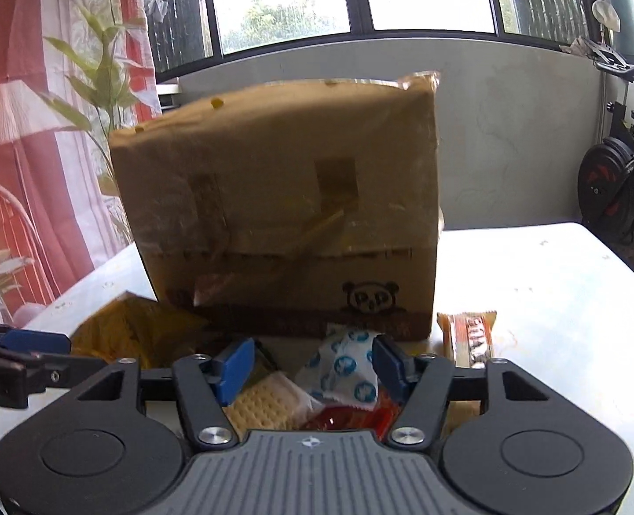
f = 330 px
I need to know which of the point at [380, 28] and the white-and-blue wrapped sweet at [349, 366] is farther from the camera.
[A] the point at [380, 28]
[B] the white-and-blue wrapped sweet at [349, 366]
Answer:
[A]
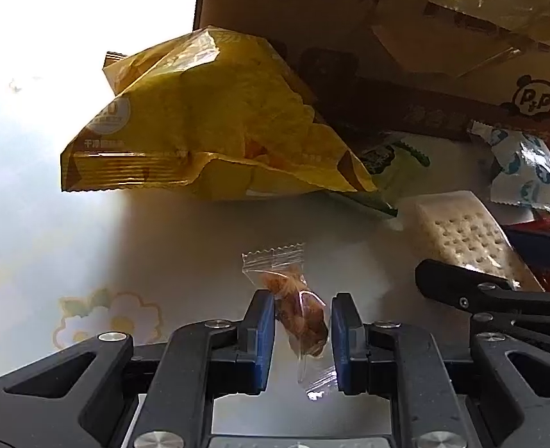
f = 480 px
I need to know which of the point at [329, 227] and the point at [172, 181] is farther from the camera.
[A] the point at [172, 181]
[B] the point at [329, 227]
Answer:
[B]
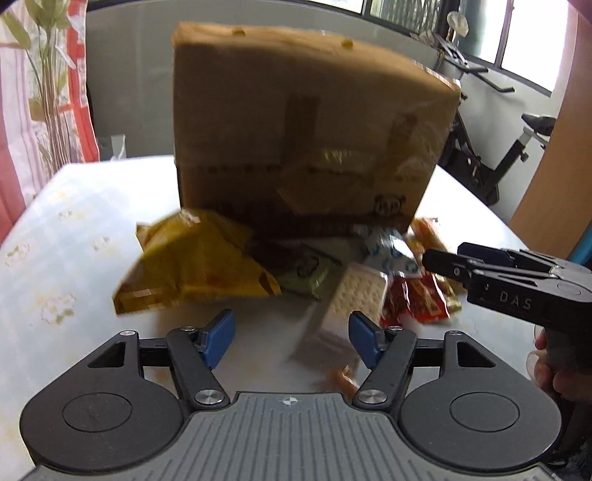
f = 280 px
I need to know which of the pale table at [74, 229] and the point at [471, 169] is farther from the camera.
[A] the pale table at [74, 229]
[B] the point at [471, 169]
Answer:
[B]
